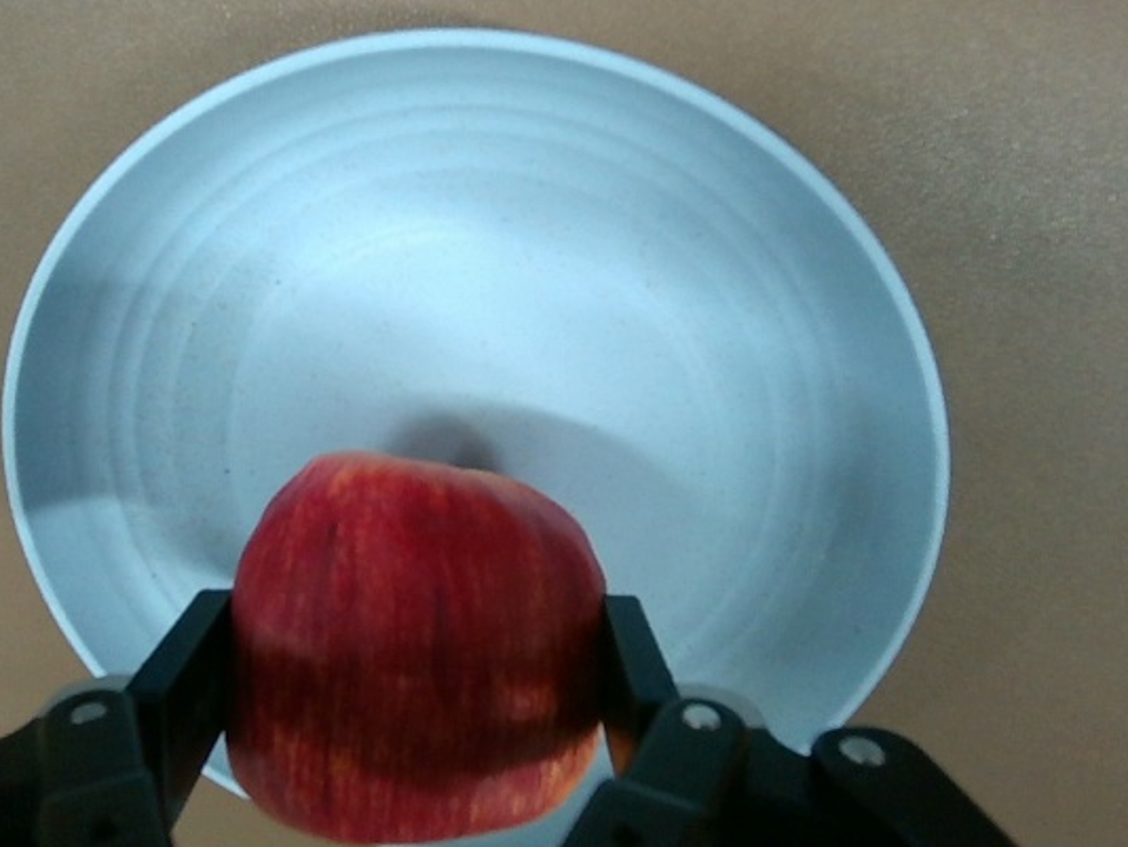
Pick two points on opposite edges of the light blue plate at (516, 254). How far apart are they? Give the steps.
True size ≈ 18.4 cm
Edge pixels: (18, 322), (945, 420)
Size in pixels = sqrt((945 - 18)^2 + (420 - 322)^2) = 932 px
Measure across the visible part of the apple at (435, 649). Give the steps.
True size ≈ 6.1 cm
Edge pixels: (235, 641), (596, 657)
Size in pixels = sqrt((596 - 235)^2 + (657 - 641)^2) = 361 px
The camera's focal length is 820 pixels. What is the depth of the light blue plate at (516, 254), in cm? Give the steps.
Distance = focal length * true size / size in pixels = 820 * 18.4 / 932 = 16.2 cm
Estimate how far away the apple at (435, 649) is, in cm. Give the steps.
Distance = focal length * true size / size in pixels = 820 * 6.1 / 361 = 13.9 cm
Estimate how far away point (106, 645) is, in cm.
19.8
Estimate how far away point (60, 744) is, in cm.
10.3
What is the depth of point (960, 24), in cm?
15.8
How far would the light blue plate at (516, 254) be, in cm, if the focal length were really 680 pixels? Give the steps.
Distance = focal length * true size / size in pixels = 680 * 18.4 / 932 = 13.4 cm
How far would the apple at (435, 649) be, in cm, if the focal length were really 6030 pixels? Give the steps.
Distance = focal length * true size / size in pixels = 6030 * 6.1 / 361 = 101.9 cm
